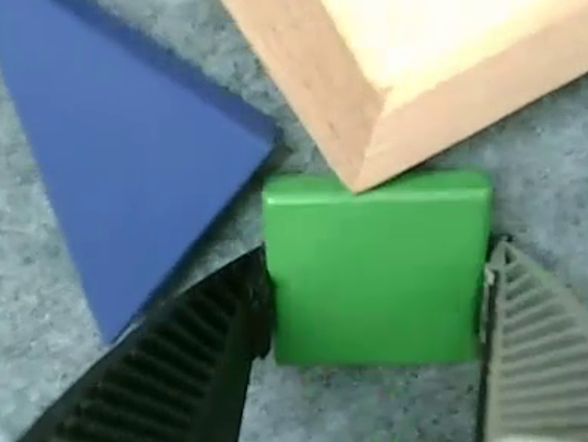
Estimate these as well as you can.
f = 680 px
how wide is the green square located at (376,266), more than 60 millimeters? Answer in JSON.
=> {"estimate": false}
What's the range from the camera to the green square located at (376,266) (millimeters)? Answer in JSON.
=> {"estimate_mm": 107}
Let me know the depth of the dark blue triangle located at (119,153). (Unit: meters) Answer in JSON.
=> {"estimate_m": 0.095}
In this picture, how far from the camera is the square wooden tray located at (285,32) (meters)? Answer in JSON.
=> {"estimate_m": 0.091}
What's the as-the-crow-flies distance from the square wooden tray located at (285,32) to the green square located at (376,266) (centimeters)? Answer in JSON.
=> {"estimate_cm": 4.0}
